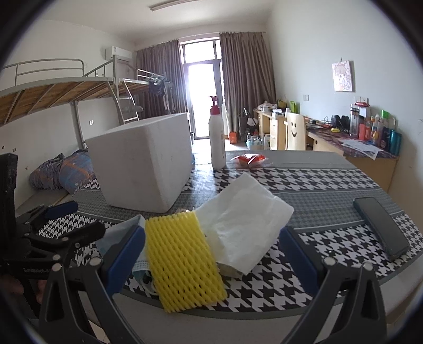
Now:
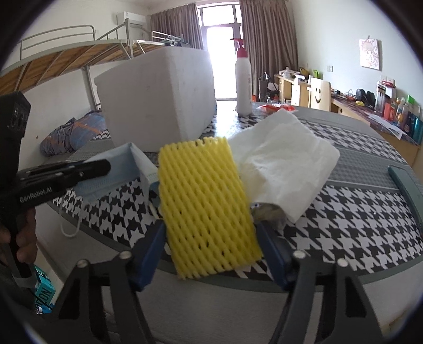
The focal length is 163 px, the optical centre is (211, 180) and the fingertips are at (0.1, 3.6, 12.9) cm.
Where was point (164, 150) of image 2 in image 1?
[149, 223]
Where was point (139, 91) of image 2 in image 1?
[124, 160]
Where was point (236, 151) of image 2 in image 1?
[204, 218]
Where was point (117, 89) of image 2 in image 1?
[105, 153]
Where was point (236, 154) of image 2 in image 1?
[204, 221]
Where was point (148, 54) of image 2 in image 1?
[131, 128]
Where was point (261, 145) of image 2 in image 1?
[224, 212]
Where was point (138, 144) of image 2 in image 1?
[126, 202]
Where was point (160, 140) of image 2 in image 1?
[144, 202]
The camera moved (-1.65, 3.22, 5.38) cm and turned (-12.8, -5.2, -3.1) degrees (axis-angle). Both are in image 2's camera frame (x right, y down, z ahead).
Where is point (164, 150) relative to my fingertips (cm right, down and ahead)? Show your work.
In image 1: (149, 223)
Lens distortion: too large to triangulate
Depth ≈ 13.7 cm
Right of the camera ≈ -4.2 cm
Down from the camera ≈ -2.6 cm
Offset = (right, down, depth) − fingertips = (-4.2, -2.6, 13.7) − (0.1, 3.6, 12.9) = (-4.3, -6.2, 0.8) cm
Between the fingers? no
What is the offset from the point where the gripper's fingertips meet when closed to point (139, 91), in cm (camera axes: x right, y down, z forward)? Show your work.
In image 1: (124, 160)
Lens distortion: too large to triangulate
Depth ≈ 18.9 cm
Right of the camera ≈ -10.3 cm
Down from the camera ≈ -12.6 cm
Offset = (right, down, depth) − fingertips = (-10.3, -12.6, 18.9) − (0.1, 3.6, 12.9) = (-10.4, -16.2, 6.0) cm
Between the fingers? no
